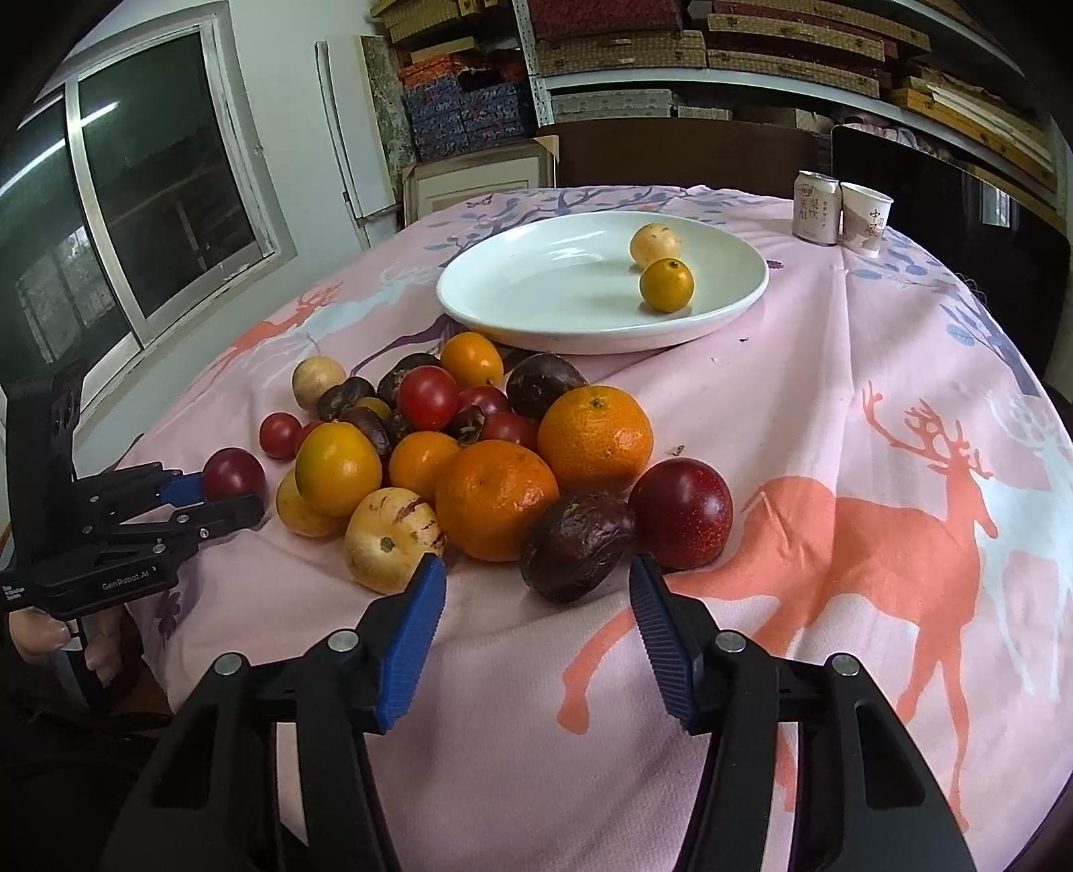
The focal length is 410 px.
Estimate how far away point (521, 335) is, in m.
0.221
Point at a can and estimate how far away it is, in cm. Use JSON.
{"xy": [817, 195], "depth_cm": 33.2}
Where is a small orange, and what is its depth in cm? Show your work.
Location: (471, 358)
Opposite edges: (440, 363), (500, 356)
Apparent size = sqrt((500 - 440)^2 + (363 - 356)^2) = 60 px
Actual size ≈ 3.5 cm
Depth = focal length * actual size / apparent size = 410 * 3.5 / 60 = 23.9 cm
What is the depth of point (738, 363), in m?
0.223
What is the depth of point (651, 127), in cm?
92.1
